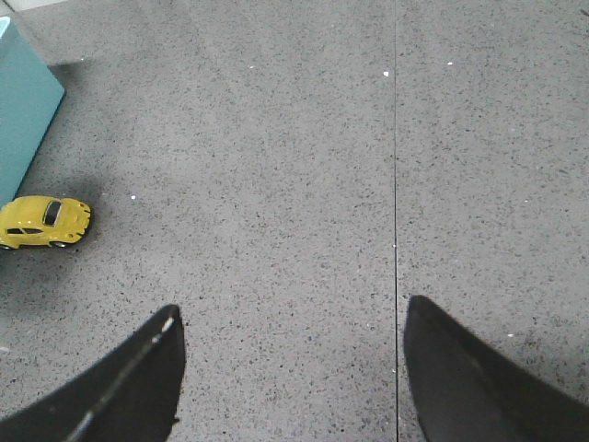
How far from the tips of my gripper is the yellow beetle in inches?
15.5 inches

